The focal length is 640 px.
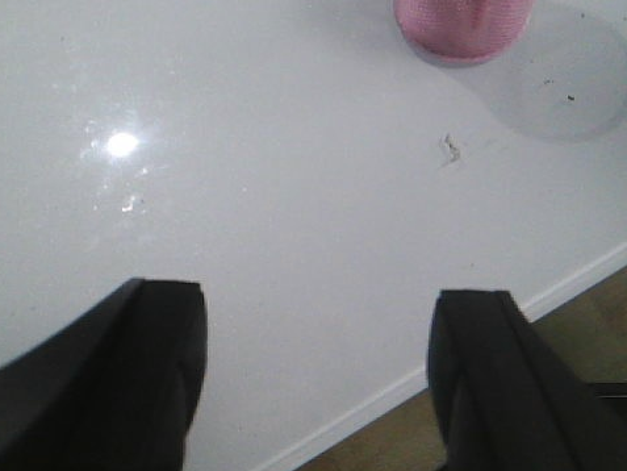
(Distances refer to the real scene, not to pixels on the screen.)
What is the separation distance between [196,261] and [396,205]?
0.370 feet

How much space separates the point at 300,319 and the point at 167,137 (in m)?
0.13

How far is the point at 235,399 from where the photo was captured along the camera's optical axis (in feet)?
1.09

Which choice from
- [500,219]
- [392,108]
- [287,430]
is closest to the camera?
[287,430]

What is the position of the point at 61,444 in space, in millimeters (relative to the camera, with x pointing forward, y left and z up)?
(79, 30, -24)

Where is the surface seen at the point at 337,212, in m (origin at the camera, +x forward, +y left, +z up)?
(0.355, -0.013, 0.013)

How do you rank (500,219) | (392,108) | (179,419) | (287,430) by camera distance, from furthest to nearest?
(392,108) → (500,219) → (287,430) → (179,419)

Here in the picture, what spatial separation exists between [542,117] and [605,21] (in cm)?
7.5

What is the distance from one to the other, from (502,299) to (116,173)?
302 millimetres

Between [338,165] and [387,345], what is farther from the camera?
[338,165]

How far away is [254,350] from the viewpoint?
0.34m

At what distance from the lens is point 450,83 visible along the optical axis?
37.1cm

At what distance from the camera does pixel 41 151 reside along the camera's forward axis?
0.38 metres

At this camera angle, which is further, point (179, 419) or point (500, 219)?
point (500, 219)

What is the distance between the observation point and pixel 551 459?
0.256ft

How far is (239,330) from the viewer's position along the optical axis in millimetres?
340

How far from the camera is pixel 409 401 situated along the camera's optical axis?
326 mm

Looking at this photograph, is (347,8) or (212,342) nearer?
(212,342)

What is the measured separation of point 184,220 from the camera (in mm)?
360

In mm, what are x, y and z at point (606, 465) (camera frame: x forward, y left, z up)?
(75, -33, -26)

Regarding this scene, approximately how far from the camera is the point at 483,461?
0.274 ft

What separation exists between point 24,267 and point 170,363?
0.30 metres

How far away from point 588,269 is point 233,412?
0.20 meters
